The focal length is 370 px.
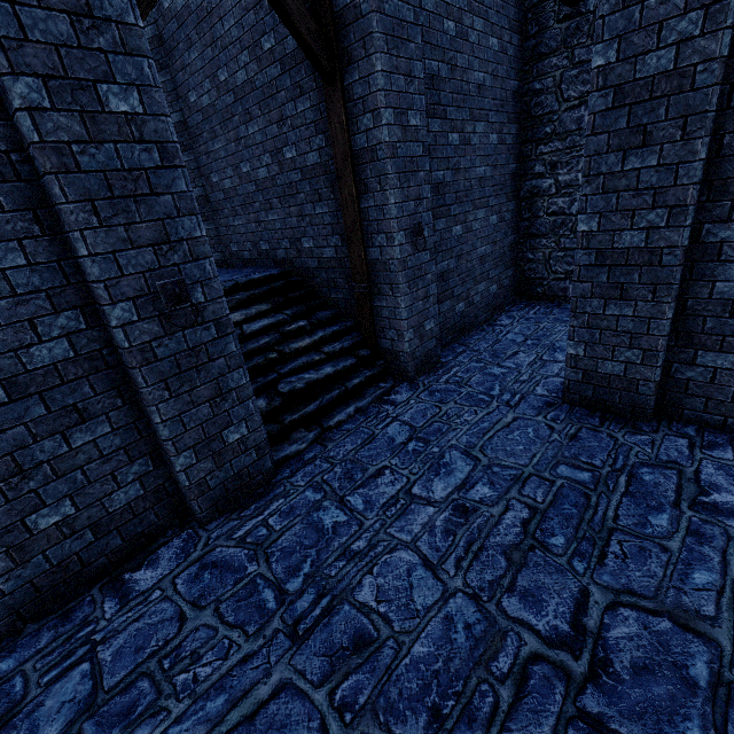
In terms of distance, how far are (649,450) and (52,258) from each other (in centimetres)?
594

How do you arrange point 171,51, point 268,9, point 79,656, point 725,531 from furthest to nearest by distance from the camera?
1. point 171,51
2. point 268,9
3. point 725,531
4. point 79,656

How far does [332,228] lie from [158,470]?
4.57m

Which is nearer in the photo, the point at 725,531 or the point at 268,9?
the point at 725,531

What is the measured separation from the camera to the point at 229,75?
656 centimetres

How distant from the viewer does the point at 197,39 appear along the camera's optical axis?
6.77 m

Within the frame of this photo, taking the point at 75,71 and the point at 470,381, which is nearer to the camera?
the point at 75,71

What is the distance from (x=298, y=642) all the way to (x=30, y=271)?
344 cm

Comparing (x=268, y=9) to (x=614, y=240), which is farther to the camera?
(x=268, y=9)

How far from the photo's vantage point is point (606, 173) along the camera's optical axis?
3.79 meters

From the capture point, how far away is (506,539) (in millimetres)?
3275

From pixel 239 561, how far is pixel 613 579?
3171mm

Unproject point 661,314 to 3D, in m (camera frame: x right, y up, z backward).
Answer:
(3.16, 0.56, -3.94)

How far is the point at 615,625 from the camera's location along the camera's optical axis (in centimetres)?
255

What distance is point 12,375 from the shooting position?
2.81 meters

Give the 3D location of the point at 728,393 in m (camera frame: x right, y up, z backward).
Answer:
(3.92, -0.29, -3.97)

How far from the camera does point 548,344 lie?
6.88 meters

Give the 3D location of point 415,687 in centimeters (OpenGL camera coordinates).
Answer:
(32, -208, -238)

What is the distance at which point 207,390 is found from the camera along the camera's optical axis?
143 inches

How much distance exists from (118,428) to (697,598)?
4862 mm

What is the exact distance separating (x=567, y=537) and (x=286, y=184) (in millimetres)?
6760

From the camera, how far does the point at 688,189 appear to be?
3430 mm

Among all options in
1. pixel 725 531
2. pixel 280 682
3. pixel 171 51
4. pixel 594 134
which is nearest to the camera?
pixel 280 682
